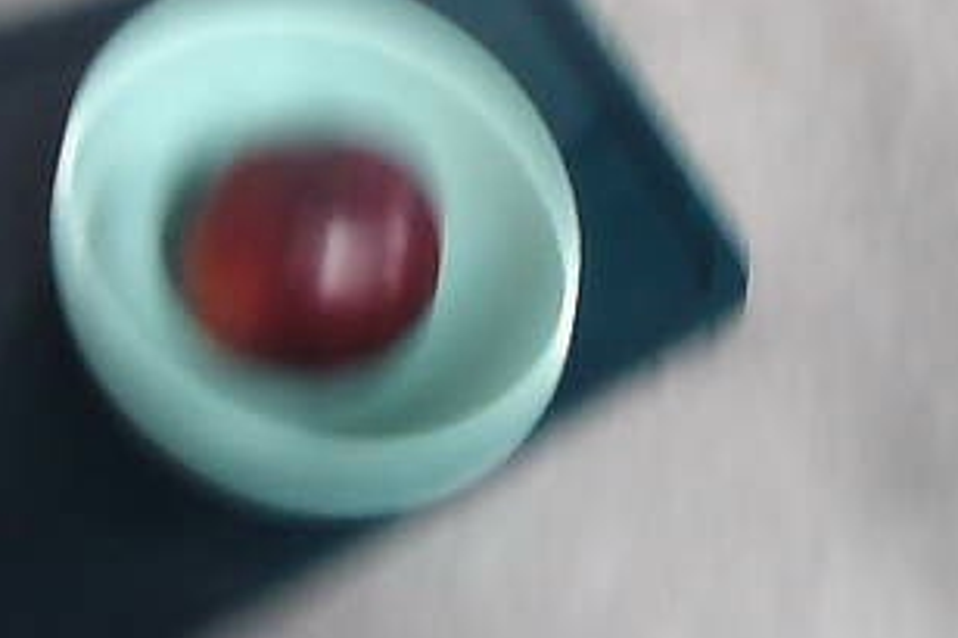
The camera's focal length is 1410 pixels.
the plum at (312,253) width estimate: 6.1 cm
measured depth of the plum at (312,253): 32.7 cm
